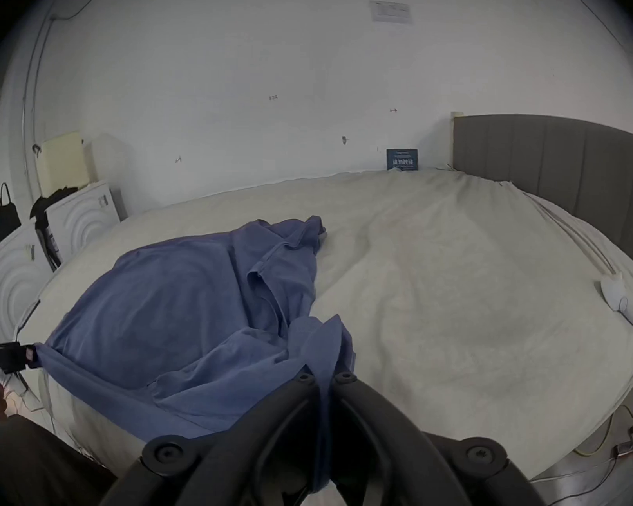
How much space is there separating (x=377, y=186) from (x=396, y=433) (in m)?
0.715

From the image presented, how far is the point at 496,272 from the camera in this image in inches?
9.99

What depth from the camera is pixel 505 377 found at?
0.419ft

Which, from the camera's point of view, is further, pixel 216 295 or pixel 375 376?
pixel 216 295

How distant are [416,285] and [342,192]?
46.8 centimetres

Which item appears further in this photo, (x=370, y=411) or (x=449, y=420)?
(x=449, y=420)

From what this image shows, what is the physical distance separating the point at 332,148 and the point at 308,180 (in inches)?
11.91

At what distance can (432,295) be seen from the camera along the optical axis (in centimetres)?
24.1

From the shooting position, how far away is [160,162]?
113.4cm

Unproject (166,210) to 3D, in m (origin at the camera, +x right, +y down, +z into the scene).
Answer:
(-0.783, -0.234, 0.990)

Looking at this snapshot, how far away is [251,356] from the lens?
0.555 feet

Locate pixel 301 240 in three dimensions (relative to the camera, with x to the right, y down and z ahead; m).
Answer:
(-0.022, -0.019, 0.339)

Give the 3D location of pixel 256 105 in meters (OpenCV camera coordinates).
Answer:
(-0.321, -0.790, 0.998)

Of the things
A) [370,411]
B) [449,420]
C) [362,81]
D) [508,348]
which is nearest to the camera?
[370,411]

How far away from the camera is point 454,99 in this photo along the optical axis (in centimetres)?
89.6

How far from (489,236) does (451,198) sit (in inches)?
7.96

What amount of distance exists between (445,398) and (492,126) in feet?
3.156

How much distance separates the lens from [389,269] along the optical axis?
0.294 m

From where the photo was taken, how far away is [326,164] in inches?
45.02

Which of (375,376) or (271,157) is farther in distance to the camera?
(271,157)

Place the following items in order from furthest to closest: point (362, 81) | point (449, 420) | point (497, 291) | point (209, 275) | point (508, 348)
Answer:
point (362, 81), point (209, 275), point (497, 291), point (508, 348), point (449, 420)

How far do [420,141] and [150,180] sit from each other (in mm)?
1689

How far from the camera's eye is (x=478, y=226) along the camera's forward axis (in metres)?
0.372
